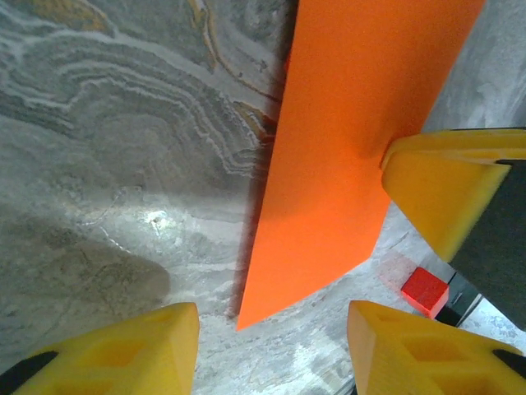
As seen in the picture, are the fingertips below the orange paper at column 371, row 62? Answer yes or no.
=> yes
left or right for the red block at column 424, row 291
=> right
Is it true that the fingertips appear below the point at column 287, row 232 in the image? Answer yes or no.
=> yes
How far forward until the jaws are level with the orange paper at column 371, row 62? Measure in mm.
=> 43mm
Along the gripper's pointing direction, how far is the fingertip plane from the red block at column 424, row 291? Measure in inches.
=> 6.2in
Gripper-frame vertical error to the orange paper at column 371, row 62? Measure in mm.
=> up by 67mm
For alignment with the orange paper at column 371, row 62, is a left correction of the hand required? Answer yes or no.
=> no
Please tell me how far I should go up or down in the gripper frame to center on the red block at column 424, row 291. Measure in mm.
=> down by 129mm
